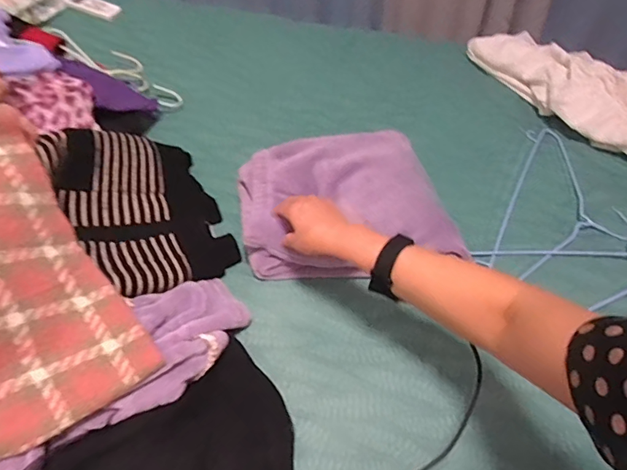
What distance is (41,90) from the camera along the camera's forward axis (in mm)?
680

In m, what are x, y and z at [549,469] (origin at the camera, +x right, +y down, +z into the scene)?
(0.282, 0.278, 0.528)

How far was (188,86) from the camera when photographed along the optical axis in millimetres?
993

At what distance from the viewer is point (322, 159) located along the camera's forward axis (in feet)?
2.438

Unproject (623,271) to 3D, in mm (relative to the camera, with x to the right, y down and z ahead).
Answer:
(493, 58, 685)

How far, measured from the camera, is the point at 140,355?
0.524 meters

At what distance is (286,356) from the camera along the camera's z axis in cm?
61.3

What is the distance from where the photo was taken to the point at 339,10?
1609 mm

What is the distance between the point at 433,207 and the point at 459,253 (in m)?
0.082

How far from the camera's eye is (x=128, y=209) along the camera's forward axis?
0.693m

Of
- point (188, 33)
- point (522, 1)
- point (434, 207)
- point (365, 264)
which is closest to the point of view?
point (365, 264)

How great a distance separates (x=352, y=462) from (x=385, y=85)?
2.493 feet

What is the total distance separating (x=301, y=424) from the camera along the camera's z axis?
56.1cm

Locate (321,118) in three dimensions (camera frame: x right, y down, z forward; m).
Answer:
(0.018, -0.243, 0.922)

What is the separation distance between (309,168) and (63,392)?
1.450 ft

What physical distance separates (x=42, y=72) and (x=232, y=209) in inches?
13.56

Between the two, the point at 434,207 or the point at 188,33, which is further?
the point at 188,33

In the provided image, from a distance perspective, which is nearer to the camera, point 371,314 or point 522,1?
point 371,314

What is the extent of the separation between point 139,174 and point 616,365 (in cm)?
66.5

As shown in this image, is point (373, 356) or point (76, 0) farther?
point (76, 0)

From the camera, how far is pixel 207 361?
21.86 inches

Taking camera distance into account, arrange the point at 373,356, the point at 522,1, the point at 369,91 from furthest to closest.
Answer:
the point at 522,1, the point at 369,91, the point at 373,356

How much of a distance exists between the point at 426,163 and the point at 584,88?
38.5cm
